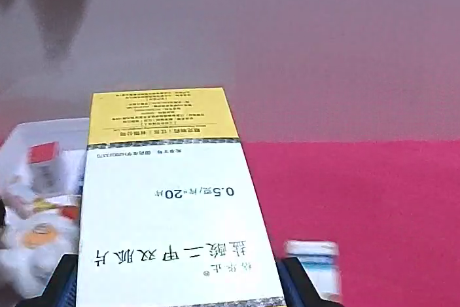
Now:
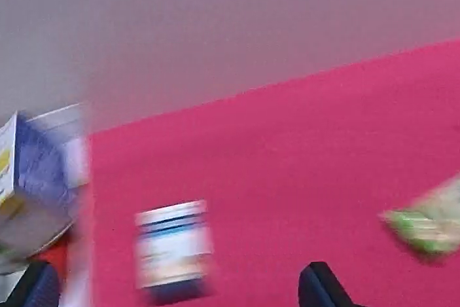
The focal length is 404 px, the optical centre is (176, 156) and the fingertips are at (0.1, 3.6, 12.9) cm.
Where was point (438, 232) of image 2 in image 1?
out of view
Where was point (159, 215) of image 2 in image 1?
[300, 247]
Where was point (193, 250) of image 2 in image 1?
[326, 288]
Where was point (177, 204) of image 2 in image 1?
[318, 242]
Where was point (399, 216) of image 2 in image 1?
out of view
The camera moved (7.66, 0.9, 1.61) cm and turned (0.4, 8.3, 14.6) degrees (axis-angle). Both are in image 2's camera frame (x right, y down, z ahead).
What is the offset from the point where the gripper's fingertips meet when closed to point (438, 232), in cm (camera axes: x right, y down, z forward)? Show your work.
Match in image 1: out of view, so can't triangulate
Depth ≈ 21.9 cm
Right of the camera ≈ 17.1 cm
Down from the camera ≈ 4.9 cm
From the fingertips = (right, down, depth) - fingertips = (17.1, 4.9, 21.9) - (0.1, 3.6, 12.9) = (17.0, 1.3, 9.0) cm
If I closed now, would that point be between the fingertips? no
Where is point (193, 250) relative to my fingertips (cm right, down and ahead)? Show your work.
Match in image 1: (326, 288)
Lens distortion: too large to triangulate
Depth ≈ 25.2 cm
Right of the camera = (x - centre x) · depth / focal length = (193 - 176) · 25.2 / 404 = 1.1 cm
Down from the camera = (y - centre y) · depth / focal length = (250 - 156) · 25.2 / 404 = 5.9 cm
From the fingertips = (right, down, depth) - fingertips = (1.1, 5.9, 25.2) - (0.1, 3.6, 12.9) = (1.0, 2.3, 12.3) cm
If I closed now, would that point be between the fingertips? no
